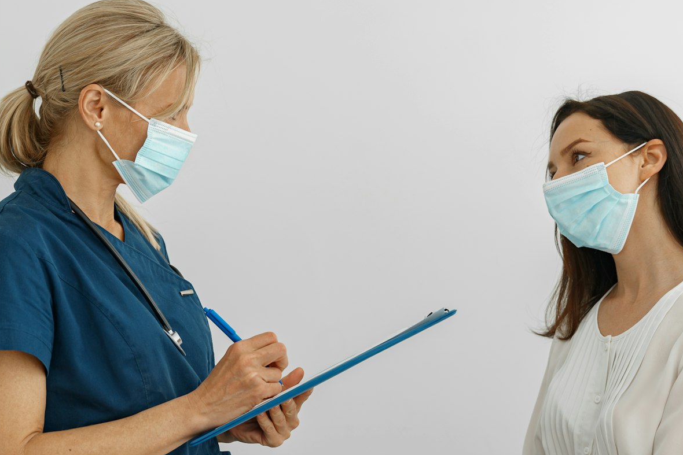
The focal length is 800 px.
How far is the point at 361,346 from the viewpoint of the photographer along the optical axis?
269 centimetres

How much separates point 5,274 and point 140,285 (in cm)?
27

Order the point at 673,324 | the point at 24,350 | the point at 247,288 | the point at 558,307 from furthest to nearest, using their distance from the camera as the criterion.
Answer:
the point at 247,288, the point at 558,307, the point at 673,324, the point at 24,350

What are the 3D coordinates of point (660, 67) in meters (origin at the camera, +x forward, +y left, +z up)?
(2.77, -1.08, 0.54)

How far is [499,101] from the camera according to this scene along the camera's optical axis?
2734 millimetres

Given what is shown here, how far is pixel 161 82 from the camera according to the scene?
141cm

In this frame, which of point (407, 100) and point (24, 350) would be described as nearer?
point (24, 350)

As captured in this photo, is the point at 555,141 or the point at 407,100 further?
the point at 407,100

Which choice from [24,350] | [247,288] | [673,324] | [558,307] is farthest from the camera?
[247,288]

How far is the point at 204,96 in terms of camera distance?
8.90 feet

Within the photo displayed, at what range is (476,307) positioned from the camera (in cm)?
272

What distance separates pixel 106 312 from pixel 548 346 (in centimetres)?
185

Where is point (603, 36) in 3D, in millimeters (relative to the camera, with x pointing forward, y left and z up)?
(2761, -882, 640)

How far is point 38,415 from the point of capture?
113cm

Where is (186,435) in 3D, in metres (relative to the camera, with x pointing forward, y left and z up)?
(1.21, 0.24, -0.32)

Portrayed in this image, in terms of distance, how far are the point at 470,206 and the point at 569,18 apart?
715mm

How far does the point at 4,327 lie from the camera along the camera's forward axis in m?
1.11

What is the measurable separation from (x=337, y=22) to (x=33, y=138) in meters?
1.51

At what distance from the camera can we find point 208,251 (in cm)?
268

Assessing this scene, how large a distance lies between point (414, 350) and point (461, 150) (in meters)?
0.69

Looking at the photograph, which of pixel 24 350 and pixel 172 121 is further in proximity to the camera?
pixel 172 121

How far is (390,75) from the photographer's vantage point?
273 cm

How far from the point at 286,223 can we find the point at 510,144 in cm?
80
